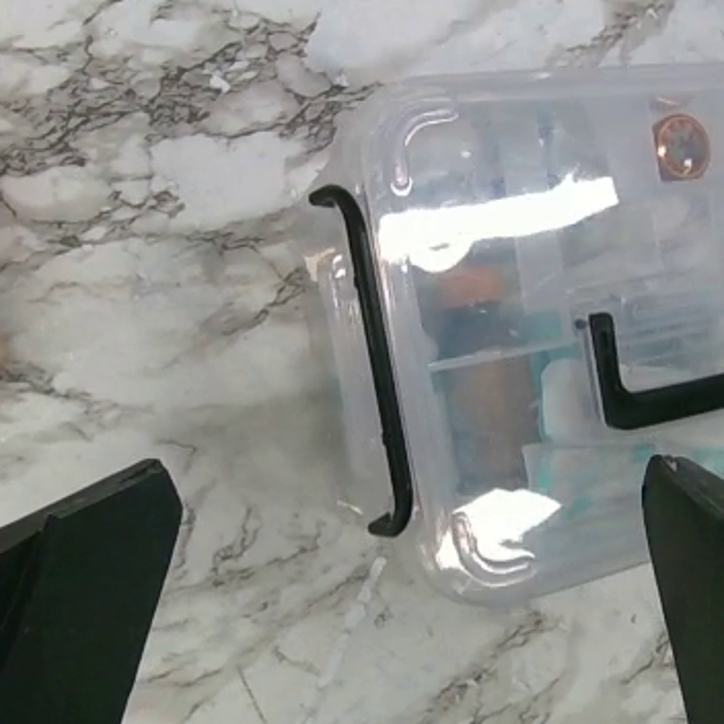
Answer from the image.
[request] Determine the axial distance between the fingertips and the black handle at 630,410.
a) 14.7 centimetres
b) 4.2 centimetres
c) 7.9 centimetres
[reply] c) 7.9 centimetres
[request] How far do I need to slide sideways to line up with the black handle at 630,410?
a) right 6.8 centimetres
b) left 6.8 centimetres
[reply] a) right 6.8 centimetres
